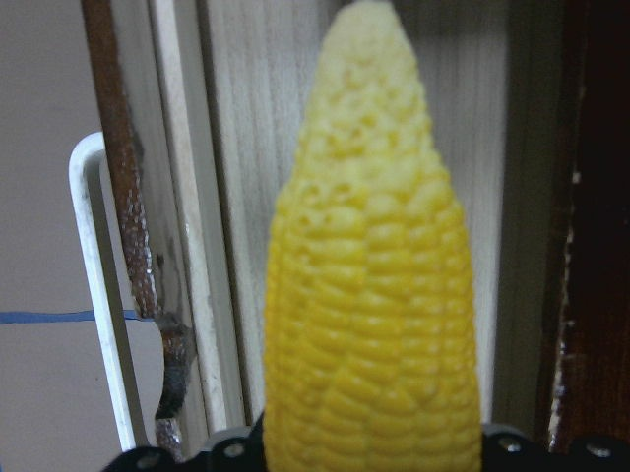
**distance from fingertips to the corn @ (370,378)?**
Looks like 2.5 in.

